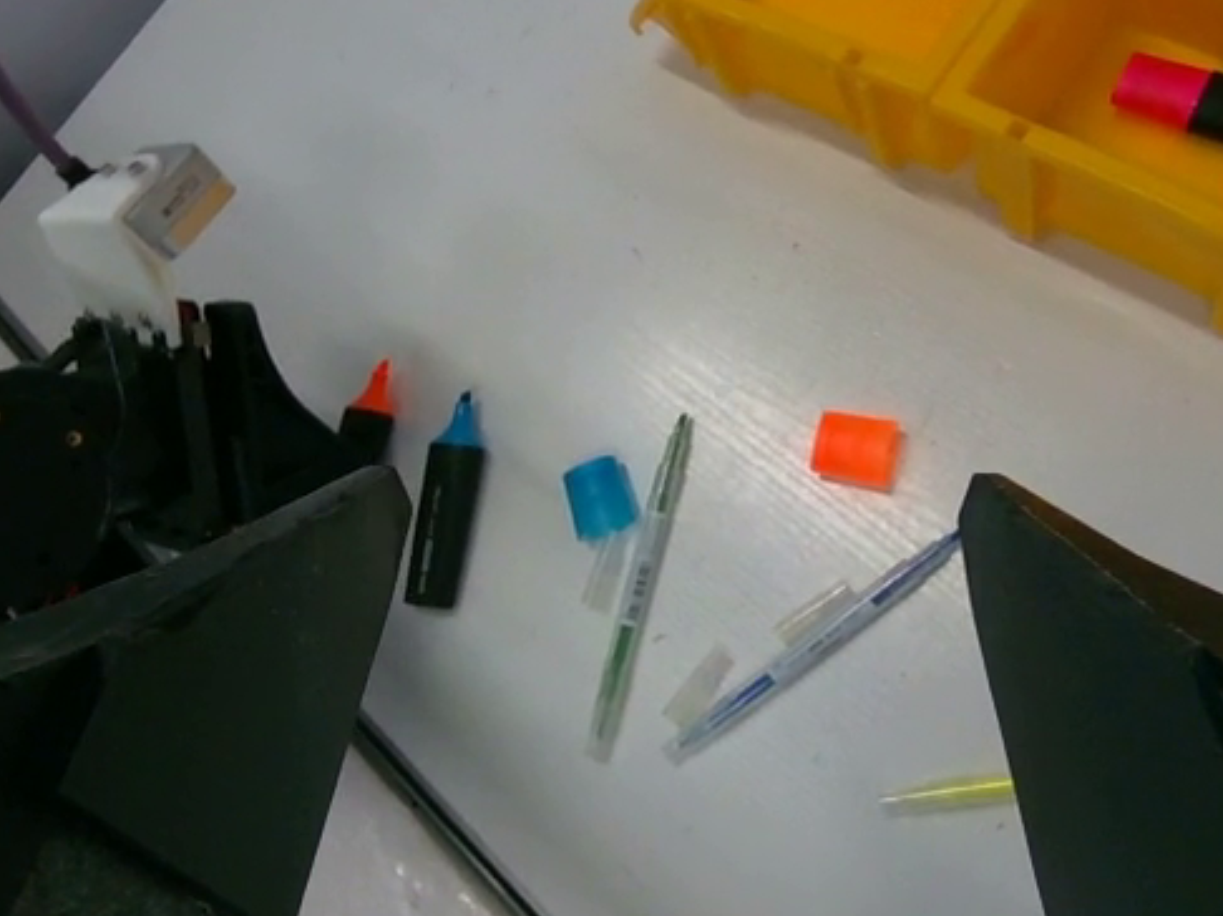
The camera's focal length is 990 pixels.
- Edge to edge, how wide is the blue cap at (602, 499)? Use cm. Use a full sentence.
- Side to side, the width of the blue cap at (602, 499) is about 2.7 centimetres.
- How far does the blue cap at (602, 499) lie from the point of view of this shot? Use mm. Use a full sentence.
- In this image, the depth of the blue cap at (602, 499) is roughly 424 millimetres.
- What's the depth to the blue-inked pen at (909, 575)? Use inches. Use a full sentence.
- The camera is separated from the blue-inked pen at (909, 575) by 14.8 inches.
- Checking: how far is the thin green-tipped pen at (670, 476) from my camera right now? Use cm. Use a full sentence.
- The distance from the camera to the thin green-tipped pen at (670, 476) is 42.3 centimetres.
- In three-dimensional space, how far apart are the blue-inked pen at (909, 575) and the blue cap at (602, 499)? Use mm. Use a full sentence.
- The segment joining the blue-inked pen at (909, 575) and the blue cap at (602, 499) has a length of 133 millimetres.
